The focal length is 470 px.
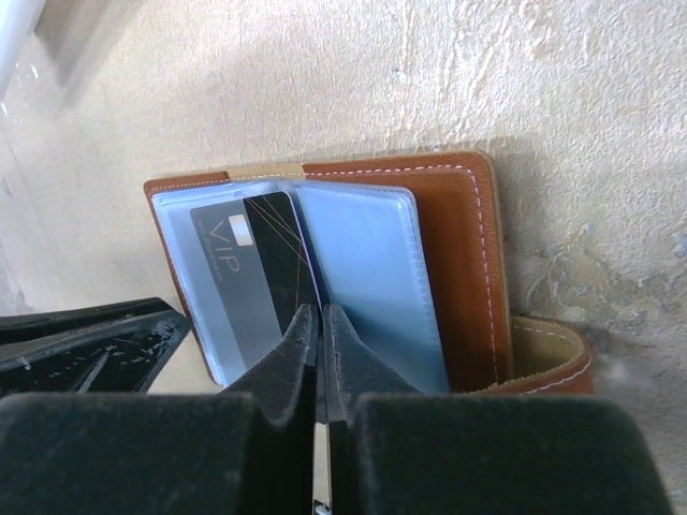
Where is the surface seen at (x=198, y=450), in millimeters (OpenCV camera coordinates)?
(-10, 13, 31)

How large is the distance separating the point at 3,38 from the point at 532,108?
19.4cm

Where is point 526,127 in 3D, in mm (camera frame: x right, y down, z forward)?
(39, -28, 100)

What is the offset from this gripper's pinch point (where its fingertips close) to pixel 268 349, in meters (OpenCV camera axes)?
(-0.021, 0.017, 0.027)

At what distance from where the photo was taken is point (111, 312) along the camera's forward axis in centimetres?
19.7

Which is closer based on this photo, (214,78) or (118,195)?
(214,78)

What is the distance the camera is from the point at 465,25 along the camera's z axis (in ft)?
0.328

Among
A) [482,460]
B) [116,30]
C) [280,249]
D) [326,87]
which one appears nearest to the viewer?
[482,460]

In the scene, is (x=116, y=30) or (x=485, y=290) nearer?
(x=485, y=290)

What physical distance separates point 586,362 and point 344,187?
0.070 m

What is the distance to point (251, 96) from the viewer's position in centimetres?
14.7

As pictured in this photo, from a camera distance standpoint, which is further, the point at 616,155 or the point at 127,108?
the point at 127,108

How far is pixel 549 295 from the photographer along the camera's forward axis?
0.364 ft

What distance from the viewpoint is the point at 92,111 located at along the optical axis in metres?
0.215

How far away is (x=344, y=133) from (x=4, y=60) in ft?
0.521

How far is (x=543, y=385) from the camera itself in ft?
0.313

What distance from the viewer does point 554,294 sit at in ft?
0.361

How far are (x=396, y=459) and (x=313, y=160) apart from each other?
0.389 ft

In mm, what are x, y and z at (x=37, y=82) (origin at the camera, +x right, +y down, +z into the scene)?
(-163, -94, 242)

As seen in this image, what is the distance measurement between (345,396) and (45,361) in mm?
145

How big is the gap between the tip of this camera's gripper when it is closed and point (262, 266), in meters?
0.027

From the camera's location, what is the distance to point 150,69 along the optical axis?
0.175 metres

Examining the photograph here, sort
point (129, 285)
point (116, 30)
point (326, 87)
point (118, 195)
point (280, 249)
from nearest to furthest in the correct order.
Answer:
point (326, 87)
point (280, 249)
point (116, 30)
point (118, 195)
point (129, 285)

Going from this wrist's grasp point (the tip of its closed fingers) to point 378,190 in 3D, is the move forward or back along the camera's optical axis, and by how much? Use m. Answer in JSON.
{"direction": "back", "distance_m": 0.035}

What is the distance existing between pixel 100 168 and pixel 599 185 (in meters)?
0.224

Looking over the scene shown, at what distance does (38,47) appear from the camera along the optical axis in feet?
0.743

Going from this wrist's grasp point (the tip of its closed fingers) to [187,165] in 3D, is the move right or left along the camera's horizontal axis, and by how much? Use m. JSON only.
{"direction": "left", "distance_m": 0.055}
